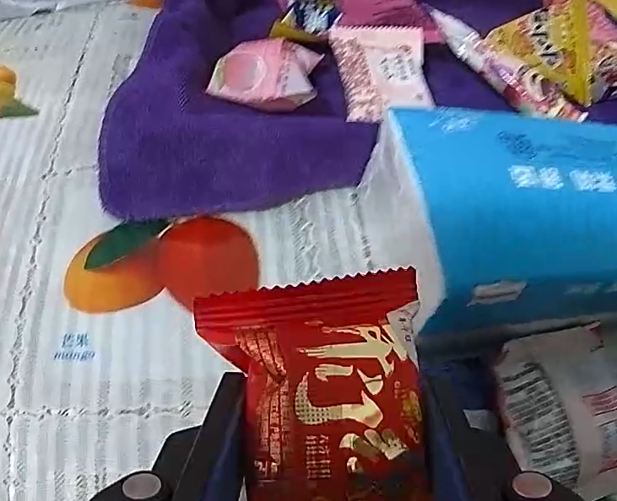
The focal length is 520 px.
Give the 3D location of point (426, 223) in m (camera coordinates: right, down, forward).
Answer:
(0.038, -0.009, 0.164)

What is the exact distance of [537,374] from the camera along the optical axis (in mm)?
178

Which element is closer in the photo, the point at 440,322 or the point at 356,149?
the point at 440,322

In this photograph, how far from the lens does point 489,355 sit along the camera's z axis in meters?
0.181

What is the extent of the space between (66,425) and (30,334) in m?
0.042

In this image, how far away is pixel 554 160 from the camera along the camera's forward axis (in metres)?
0.185

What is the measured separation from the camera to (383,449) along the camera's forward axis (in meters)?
0.097

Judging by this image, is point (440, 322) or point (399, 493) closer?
point (399, 493)

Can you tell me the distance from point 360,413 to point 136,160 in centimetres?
15.6

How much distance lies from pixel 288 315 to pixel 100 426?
102 mm

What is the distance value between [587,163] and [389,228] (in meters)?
0.087

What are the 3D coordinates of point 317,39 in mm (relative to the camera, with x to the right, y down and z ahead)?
(5, -125, 288)

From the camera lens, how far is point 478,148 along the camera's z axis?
0.599ft

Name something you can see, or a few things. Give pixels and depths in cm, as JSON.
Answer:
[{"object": "red snack packet", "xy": [334, 430], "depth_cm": 9.7}]

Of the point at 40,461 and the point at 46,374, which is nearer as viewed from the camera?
the point at 40,461

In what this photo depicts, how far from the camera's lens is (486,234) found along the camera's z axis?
6.37 inches

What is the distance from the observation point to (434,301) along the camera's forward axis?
0.159 m

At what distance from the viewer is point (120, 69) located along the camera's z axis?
0.930 ft
